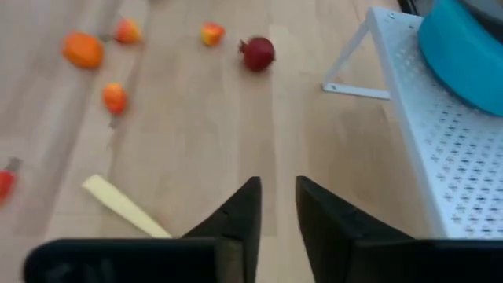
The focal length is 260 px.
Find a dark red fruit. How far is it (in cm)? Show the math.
Location: (257, 49)
Edge pixels: (253, 37), (263, 69)
Size in pixels = sqrt((263 - 253)^2 + (69 - 37)^2) = 34 px
Real size ≈ 4.7 cm
Depth = focal length * real size / size in pixels = 260 * 4.7 / 34 = 35.9 cm
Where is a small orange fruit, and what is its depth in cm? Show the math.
Location: (82, 50)
Edge pixels: (78, 66), (88, 35)
Size in pixels = sqrt((88 - 78)^2 + (66 - 35)^2) = 33 px
Real size ≈ 4.1 cm
Depth = focal length * real size / size in pixels = 260 * 4.1 / 33 = 32.3 cm
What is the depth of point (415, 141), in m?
0.21
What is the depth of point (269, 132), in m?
0.35
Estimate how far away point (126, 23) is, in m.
0.34
